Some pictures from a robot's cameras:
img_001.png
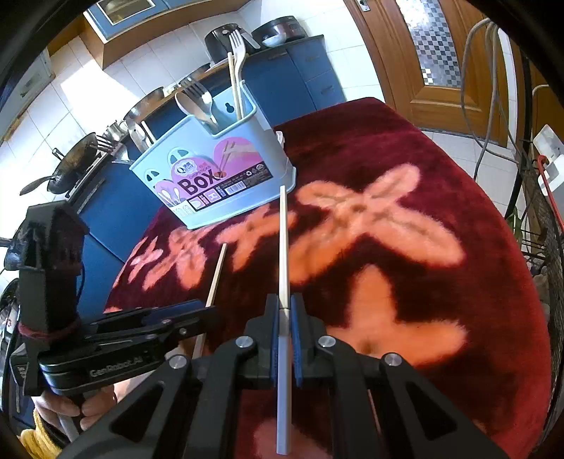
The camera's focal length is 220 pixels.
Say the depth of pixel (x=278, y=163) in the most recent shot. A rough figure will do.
24 cm
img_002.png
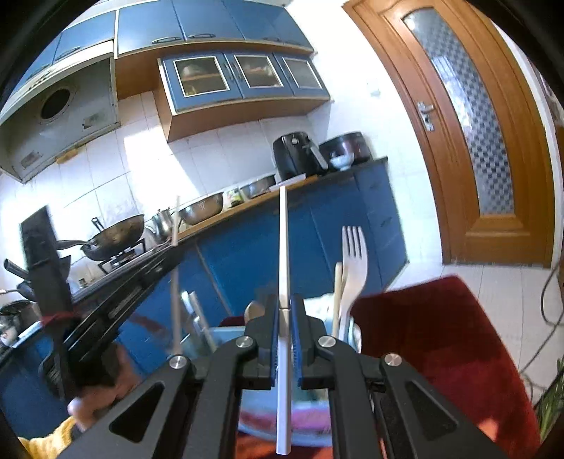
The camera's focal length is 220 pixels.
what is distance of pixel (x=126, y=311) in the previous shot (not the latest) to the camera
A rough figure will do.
15 cm
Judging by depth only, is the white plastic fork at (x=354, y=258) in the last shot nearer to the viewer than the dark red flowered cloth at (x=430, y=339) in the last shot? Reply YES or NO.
YES
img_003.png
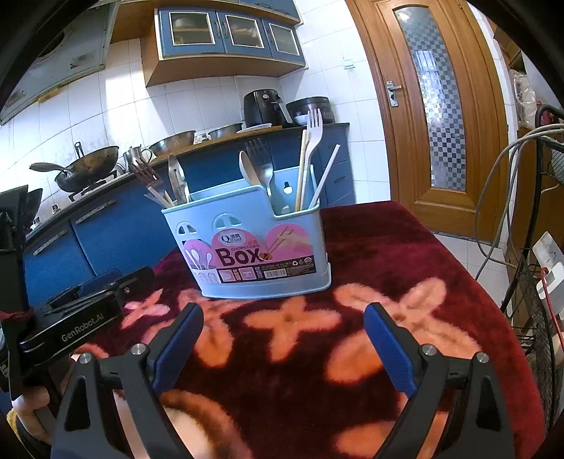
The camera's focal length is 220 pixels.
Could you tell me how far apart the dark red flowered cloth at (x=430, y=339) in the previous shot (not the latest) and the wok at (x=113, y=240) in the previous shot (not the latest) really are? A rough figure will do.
91 cm
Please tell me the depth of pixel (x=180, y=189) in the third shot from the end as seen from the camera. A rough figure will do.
25 cm
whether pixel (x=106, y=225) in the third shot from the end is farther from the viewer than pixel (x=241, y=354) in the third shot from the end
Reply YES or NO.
YES
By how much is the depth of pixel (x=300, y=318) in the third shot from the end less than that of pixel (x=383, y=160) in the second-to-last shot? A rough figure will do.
112 cm
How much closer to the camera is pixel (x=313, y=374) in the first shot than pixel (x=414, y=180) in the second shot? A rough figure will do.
109 cm
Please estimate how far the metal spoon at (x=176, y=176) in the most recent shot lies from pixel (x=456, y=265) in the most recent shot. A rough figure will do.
41 cm
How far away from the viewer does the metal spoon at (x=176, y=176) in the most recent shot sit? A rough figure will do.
28 cm
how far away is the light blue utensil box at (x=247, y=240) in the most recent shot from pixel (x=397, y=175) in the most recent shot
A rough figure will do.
141 cm
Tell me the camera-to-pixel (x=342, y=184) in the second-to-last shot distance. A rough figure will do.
101 cm
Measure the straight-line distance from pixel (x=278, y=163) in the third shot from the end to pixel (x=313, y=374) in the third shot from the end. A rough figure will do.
22 cm
